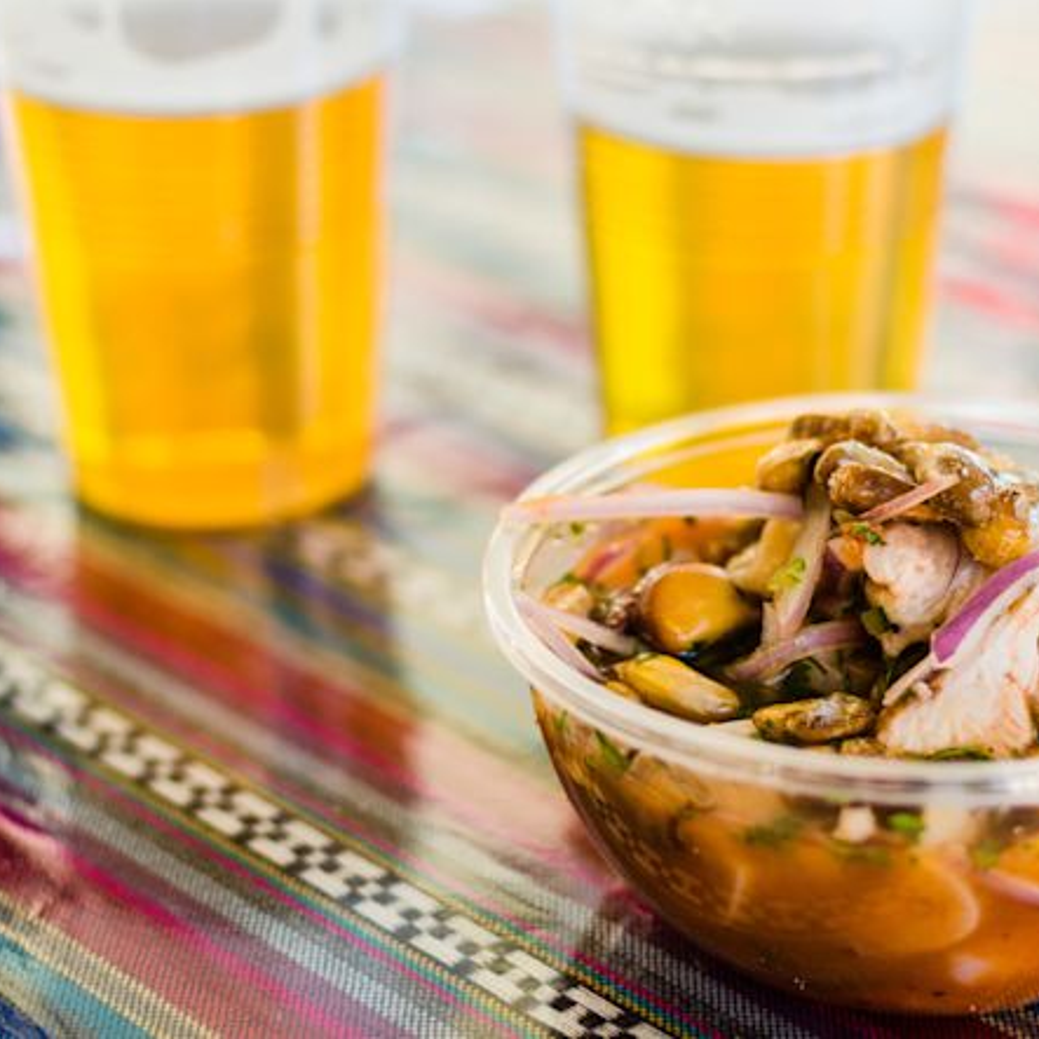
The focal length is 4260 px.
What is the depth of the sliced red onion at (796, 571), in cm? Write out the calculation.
Endpoints: (819, 492), (766, 649)
Real size ≈ 2.9 cm
Size in pixels = √((819 - 766)² + (649 - 492)²) = 166 px
Depth = focal length × real size / size in pixels = 4260 × 2.9 / 166 = 74.4 cm
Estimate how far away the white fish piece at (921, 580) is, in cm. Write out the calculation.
Endpoints: (886, 525), (928, 641)
Real size ≈ 2.1 cm
Size in pixels = √((928 - 886)² + (641 - 525)²) = 123 px
Depth = focal length × real size / size in pixels = 4260 × 2.1 / 123 = 72.7 cm
